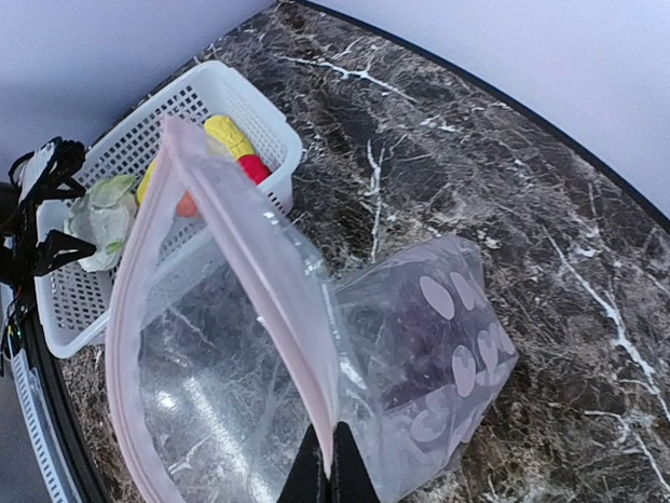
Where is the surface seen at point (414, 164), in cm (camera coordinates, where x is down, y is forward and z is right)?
(-10.0, 41.1, 9.2)

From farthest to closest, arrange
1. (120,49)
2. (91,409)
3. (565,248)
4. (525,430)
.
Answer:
1. (120,49)
2. (91,409)
3. (565,248)
4. (525,430)

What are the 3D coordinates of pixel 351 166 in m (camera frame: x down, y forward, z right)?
(-0.100, 0.430, 0.019)

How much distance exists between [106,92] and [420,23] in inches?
23.48

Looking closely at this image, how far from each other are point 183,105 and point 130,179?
12.5 centimetres

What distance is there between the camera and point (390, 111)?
1.484 ft

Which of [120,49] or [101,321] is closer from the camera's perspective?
[101,321]

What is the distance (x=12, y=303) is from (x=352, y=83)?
0.69 metres

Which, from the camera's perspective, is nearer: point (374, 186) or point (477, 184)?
point (477, 184)

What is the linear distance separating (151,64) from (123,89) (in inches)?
2.99

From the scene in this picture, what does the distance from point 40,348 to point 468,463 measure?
60.2 cm

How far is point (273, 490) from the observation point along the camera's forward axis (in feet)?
0.92

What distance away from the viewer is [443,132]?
42.0 centimetres

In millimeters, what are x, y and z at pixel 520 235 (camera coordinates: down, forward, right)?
(-16, 348, 191)

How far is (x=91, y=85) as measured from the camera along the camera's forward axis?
1.848 feet

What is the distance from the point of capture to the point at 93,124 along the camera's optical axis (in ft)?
2.04

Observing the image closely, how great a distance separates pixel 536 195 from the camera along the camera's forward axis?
14.17 inches

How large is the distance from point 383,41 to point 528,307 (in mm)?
446

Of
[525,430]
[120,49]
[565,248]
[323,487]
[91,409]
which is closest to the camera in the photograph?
[323,487]

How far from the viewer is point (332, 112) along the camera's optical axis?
475mm

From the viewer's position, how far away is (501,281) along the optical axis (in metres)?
0.34

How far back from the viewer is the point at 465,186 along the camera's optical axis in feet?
1.26

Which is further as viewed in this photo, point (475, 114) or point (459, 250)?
point (475, 114)
